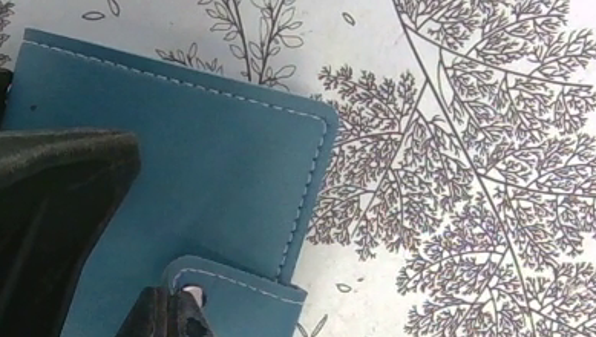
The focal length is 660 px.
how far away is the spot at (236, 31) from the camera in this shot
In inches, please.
That's 6.7 in.
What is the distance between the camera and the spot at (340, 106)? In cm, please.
Its depth is about 17.8 cm.
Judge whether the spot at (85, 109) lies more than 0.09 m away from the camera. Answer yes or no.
Yes.
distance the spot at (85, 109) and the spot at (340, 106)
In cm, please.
About 6.6 cm, straight-line.
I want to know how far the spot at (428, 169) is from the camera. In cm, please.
I'd say 18.6 cm.
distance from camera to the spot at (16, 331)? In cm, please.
About 10.7 cm from the camera.
